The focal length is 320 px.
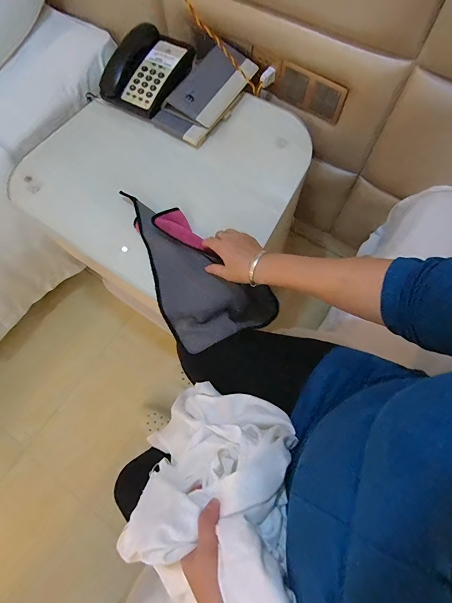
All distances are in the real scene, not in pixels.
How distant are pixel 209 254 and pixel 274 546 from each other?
452 mm

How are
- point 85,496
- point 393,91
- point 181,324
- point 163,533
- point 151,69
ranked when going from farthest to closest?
point 85,496 → point 151,69 → point 393,91 → point 181,324 → point 163,533

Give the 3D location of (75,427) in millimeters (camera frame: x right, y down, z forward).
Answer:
(-520, 436, 1094)

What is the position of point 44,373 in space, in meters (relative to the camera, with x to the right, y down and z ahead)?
(-0.649, 0.258, 1.134)

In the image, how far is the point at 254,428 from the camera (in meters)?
0.481

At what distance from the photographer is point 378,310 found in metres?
0.431

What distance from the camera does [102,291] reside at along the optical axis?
4.042 feet

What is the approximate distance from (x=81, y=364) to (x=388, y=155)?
117.8cm

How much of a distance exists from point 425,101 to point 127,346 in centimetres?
113.9

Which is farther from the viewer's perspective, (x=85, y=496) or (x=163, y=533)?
(x=85, y=496)

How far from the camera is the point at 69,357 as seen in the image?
1.161 meters

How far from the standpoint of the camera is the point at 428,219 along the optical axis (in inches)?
28.32

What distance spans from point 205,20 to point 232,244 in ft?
2.014

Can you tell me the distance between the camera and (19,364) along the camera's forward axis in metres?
1.132

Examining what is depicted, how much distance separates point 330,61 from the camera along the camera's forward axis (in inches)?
27.24

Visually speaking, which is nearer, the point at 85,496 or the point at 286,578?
the point at 286,578

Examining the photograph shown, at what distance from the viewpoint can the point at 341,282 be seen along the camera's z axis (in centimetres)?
44.4

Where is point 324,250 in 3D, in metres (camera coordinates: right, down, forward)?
(0.371, -0.195, 1.199)

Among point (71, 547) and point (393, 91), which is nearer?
point (393, 91)

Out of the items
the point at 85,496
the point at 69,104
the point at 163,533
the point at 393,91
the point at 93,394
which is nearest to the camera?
the point at 163,533

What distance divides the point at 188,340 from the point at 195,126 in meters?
0.487

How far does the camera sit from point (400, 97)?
0.684 meters

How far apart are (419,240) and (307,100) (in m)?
0.435
